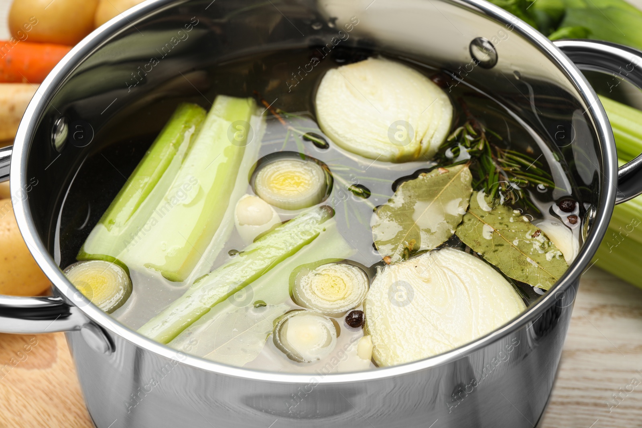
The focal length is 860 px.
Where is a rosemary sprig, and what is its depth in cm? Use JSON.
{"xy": [494, 163], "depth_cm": 40.4}
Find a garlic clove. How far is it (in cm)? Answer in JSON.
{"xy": [253, 218], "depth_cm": 37.2}
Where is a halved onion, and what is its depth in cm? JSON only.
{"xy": [435, 305], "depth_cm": 34.6}
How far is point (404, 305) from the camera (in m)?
0.35
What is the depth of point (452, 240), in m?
0.37
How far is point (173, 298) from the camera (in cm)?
35.3
